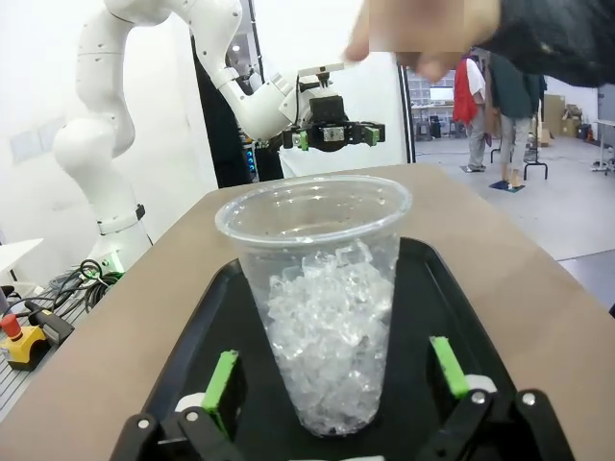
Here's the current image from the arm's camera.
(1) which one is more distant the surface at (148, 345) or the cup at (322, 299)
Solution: The surface at (148, 345).
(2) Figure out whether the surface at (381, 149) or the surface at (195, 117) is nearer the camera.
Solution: The surface at (195, 117).
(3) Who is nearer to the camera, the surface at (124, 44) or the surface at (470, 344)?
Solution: The surface at (470, 344).
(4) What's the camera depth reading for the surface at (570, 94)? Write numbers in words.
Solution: Five hundred sixty-two centimetres.
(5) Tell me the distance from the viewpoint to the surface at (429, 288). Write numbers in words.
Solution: Thirty-four centimetres.
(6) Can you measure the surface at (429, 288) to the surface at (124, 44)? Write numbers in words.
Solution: Seventy-three centimetres.
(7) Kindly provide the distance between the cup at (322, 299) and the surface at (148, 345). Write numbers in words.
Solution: Twenty-five centimetres.
